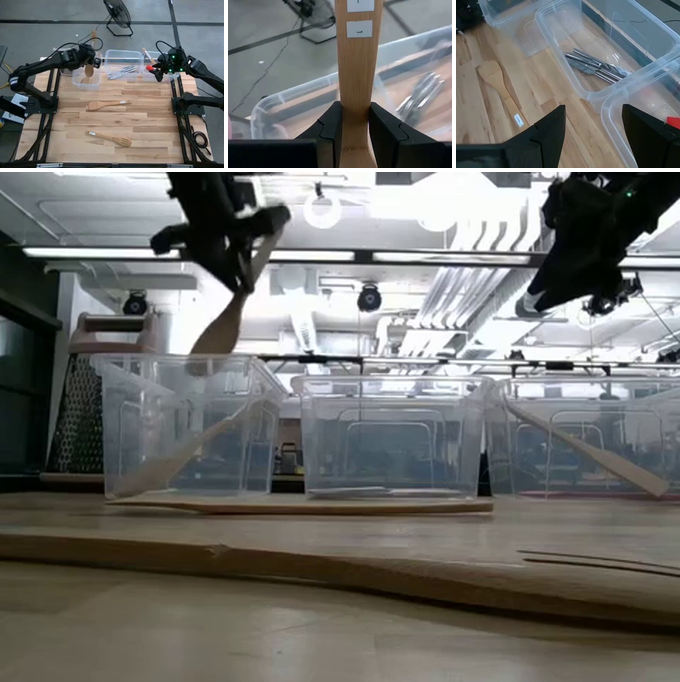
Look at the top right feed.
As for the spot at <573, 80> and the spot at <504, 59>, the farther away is the spot at <504, 59>.
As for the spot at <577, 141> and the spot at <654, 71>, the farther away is the spot at <577, 141>.
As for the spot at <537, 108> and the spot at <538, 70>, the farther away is the spot at <538, 70>.
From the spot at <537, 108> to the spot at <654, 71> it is 0.286 m.
